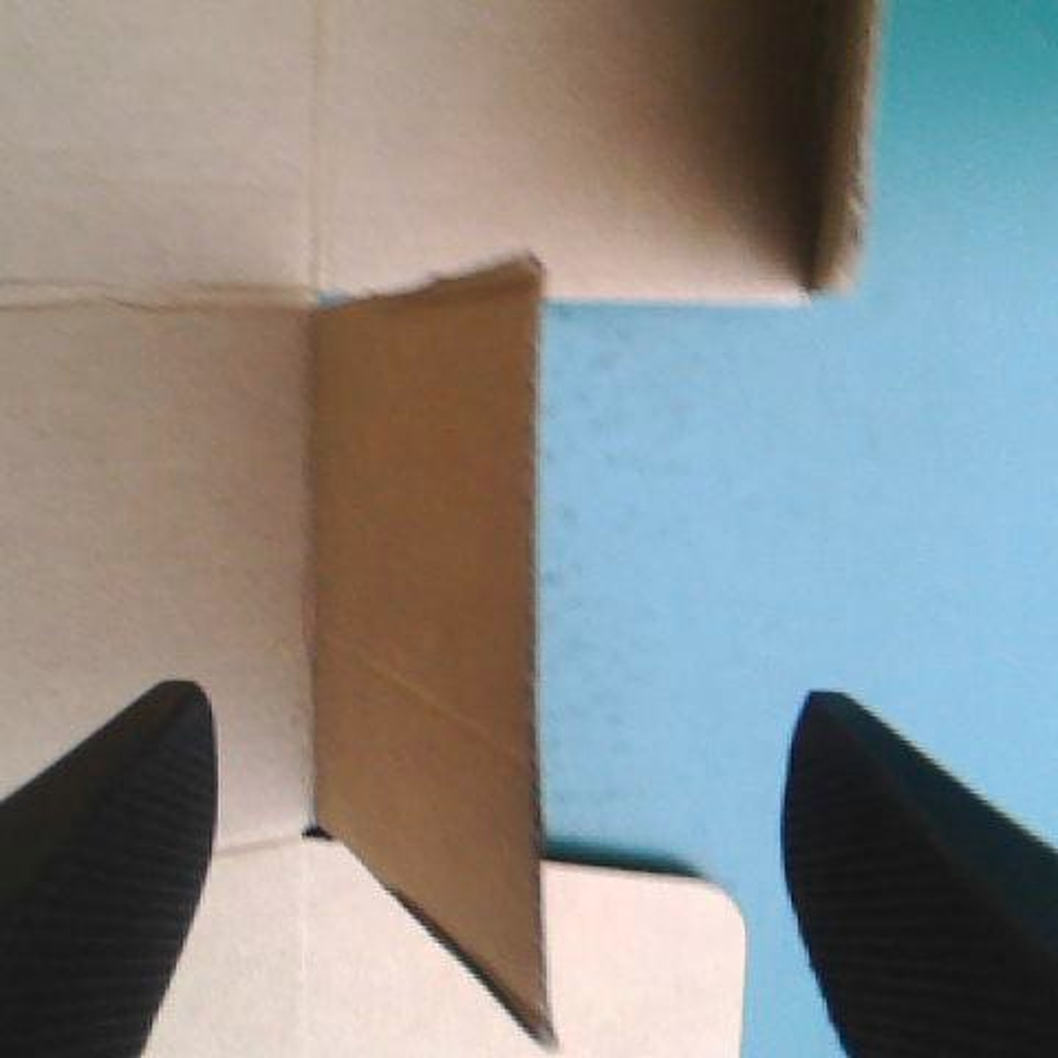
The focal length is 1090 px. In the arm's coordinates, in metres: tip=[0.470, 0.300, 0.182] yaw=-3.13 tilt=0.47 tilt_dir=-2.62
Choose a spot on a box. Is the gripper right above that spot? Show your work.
Box: at (100, 463)
Going straight down, the gripper lands at: (431, 700)
Offset right in the picture ≈ -0.035 m
Offset up in the picture ≈ 0.024 m
Picture right, in the arm's axes = (cos(yaw), sin(yaw)) = (cos(-3.13), sin(-3.13)) = (-1.000, -0.012)
Picture up, in the arm's axes = (-sin(yaw), cos(yaw)) = (0.012, -1.000)
Move = offset right · picture right + offset up · picture up = -0.035 · (-1.000, -0.012) + 0.024 · (0.012, -1.000) = (0.035, -0.024) m
Goal = tip + move = (0.470, 0.300) + (0.035, -0.024) = (0.505, 0.276) m
Distance to move = √(0.035² + (-0.024)²) = 0.042 m
Lined up (within 0.02 m)? 0.042 ≥ 0.02, so no
